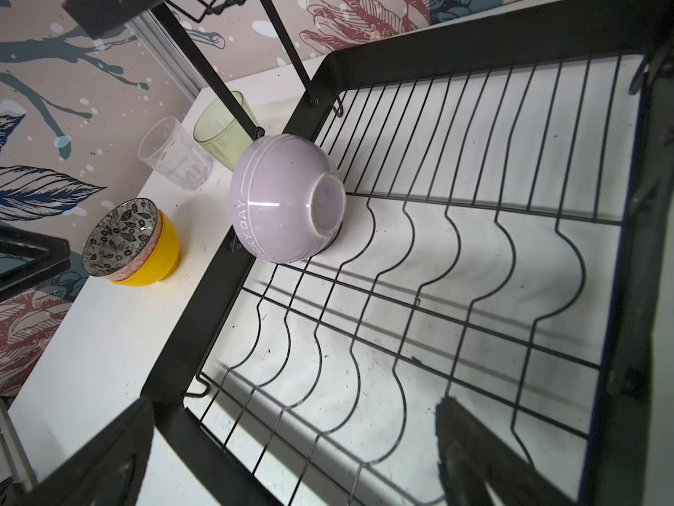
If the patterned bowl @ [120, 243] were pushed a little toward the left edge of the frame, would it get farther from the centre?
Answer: Yes
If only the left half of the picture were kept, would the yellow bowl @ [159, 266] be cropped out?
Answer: No
